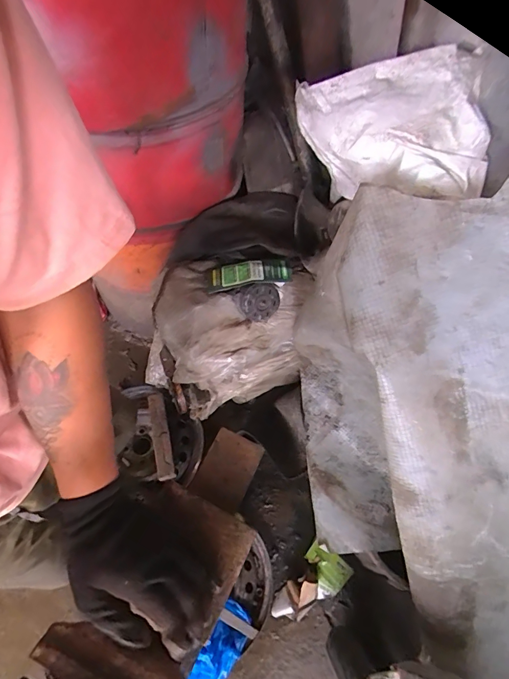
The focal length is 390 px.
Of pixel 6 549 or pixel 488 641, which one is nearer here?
pixel 6 549

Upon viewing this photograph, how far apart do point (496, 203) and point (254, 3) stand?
2.899 feet

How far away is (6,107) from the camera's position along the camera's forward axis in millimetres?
192

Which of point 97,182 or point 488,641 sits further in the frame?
point 488,641

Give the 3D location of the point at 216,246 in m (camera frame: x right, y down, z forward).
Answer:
(-0.104, -0.256, 1.060)

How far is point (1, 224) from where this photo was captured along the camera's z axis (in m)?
0.22

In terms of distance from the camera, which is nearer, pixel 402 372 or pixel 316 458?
pixel 402 372

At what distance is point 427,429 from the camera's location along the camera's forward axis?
70.5 centimetres

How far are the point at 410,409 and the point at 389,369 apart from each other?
0.08 metres

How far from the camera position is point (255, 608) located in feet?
3.38

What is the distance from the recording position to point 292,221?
1.10 m

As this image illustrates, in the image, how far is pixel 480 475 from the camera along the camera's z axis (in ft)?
2.52

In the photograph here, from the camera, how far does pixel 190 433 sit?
124.9cm

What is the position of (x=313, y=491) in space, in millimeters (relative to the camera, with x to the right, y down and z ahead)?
(164, 424, 1080)

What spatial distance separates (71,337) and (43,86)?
179mm

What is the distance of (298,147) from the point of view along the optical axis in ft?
3.59

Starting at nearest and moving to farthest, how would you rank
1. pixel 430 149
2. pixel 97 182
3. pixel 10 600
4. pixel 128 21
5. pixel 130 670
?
pixel 97 182, pixel 130 670, pixel 128 21, pixel 430 149, pixel 10 600

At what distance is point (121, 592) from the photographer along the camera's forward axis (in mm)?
335

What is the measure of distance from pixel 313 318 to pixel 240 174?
0.54m

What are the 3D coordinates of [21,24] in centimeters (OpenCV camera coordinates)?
(-11.2, -15.1, 18.6)

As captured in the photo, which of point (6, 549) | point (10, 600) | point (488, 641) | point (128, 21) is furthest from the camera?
point (10, 600)

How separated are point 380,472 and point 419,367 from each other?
49.0cm

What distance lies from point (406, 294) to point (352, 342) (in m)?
0.13
